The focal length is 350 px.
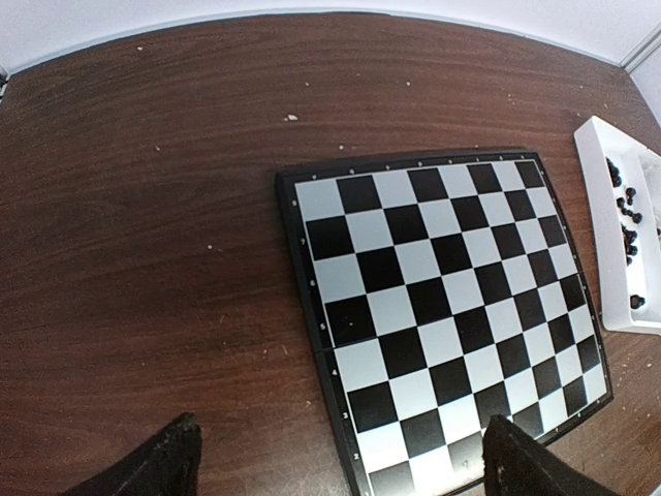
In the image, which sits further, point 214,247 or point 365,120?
point 365,120

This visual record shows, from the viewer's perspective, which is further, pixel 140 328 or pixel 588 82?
pixel 588 82

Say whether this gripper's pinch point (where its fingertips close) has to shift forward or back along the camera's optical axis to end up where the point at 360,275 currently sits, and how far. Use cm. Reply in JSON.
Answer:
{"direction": "forward", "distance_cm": 16.3}

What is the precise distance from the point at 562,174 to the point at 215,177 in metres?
0.380

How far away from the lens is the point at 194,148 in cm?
28.1

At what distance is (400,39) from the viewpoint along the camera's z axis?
368 millimetres

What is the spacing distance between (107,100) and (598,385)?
0.576 m

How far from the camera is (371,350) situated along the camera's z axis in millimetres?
241

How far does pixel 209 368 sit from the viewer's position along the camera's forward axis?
23.3cm

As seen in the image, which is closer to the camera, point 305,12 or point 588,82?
point 305,12

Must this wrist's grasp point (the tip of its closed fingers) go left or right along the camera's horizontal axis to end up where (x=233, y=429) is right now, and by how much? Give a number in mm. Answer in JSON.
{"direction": "left", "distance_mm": 78}

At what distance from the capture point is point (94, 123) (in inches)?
10.70

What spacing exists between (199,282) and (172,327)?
40 millimetres

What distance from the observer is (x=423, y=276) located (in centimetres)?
26.4

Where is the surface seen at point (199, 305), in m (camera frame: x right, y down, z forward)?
(-0.105, 0.035, 0.245)

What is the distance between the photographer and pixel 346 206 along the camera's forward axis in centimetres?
27.0

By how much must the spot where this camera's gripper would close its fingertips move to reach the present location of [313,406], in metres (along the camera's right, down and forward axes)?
(-0.020, 0.055, 0.145)

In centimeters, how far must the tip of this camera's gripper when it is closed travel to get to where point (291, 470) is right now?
16.8

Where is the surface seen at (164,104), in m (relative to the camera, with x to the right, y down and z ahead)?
(-0.171, -0.150, 0.289)

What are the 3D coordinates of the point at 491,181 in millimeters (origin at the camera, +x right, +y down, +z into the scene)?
(143, -72, 303)

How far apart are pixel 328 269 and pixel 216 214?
102 mm

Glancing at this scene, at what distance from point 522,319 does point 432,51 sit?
12.97 inches

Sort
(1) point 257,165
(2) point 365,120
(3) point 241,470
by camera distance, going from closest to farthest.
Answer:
(3) point 241,470 → (1) point 257,165 → (2) point 365,120

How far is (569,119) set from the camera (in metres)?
0.389

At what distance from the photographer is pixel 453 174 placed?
0.297m

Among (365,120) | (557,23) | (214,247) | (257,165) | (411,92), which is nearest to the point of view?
(214,247)

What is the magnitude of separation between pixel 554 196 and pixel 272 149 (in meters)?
0.287
